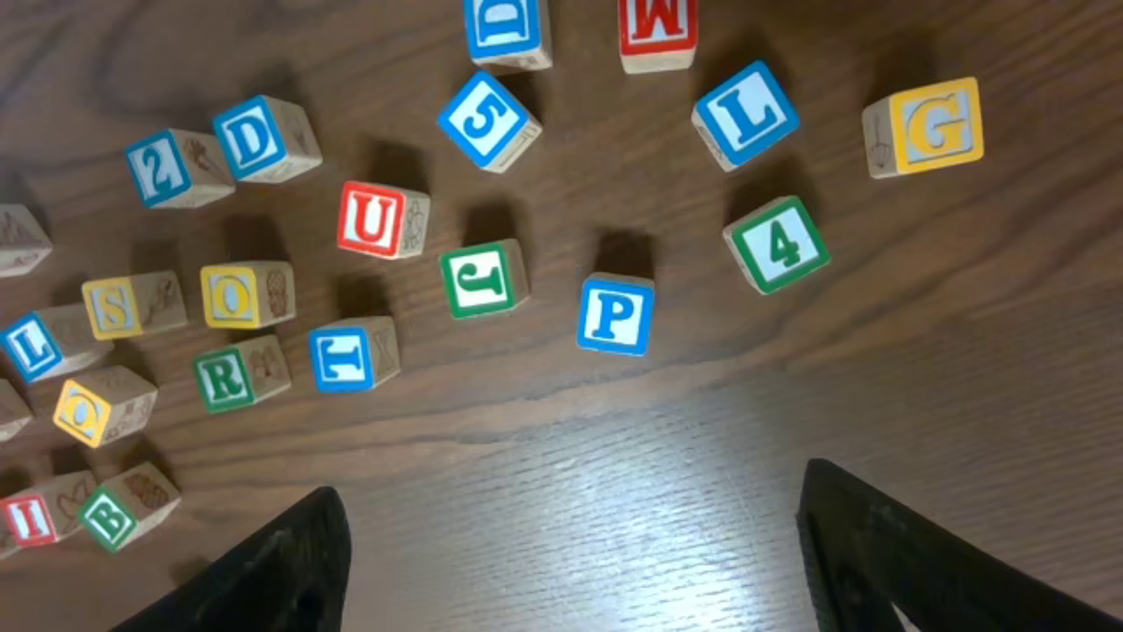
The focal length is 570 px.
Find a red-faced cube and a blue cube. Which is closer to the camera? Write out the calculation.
Red-faced cube: pixel (383, 211), depth ≈ 25.3 cm
Blue cube: pixel (746, 116), depth ≈ 22.1 cm
Comparison: 22.1 < 25.3
Closer to the camera: blue cube
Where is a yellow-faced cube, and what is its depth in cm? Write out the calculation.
Position in the image: (248, 288)
Edge pixels: (246, 264), (252, 329)
Size in pixels = √((252 - 246)² + (329 - 264)²) = 65 px
True size ≈ 3.1 cm
Distance = focal length × true size / size in pixels = 570 × 3.1 / 65 = 27.2 cm
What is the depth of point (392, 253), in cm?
25.6
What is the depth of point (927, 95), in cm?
20.8
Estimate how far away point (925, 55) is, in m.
0.23
